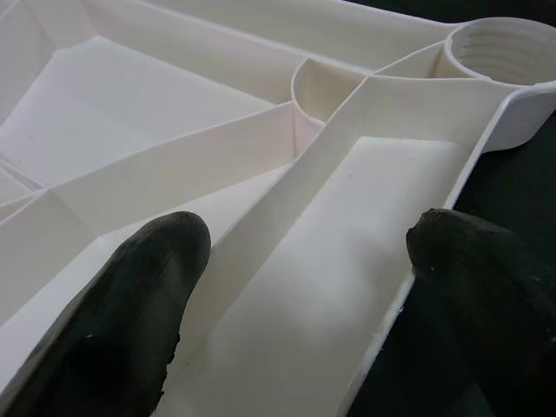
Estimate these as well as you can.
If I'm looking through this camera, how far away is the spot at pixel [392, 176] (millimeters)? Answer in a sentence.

The spot at pixel [392, 176] appears at a camera distance of 150 mm.

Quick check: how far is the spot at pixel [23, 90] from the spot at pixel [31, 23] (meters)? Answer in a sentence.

Measured in 3D, the distance from the spot at pixel [23, 90] to the spot at pixel [31, 23] is 0.046 m.

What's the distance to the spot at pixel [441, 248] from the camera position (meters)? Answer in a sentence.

The depth of the spot at pixel [441, 248] is 0.083 m.

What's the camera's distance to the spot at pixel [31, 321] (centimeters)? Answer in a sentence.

The range from the camera to the spot at pixel [31, 321] is 12.7 cm.

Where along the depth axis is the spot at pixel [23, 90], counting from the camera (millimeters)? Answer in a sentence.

In this image, the depth of the spot at pixel [23, 90] is roughly 224 mm.

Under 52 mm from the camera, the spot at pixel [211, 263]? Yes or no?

no

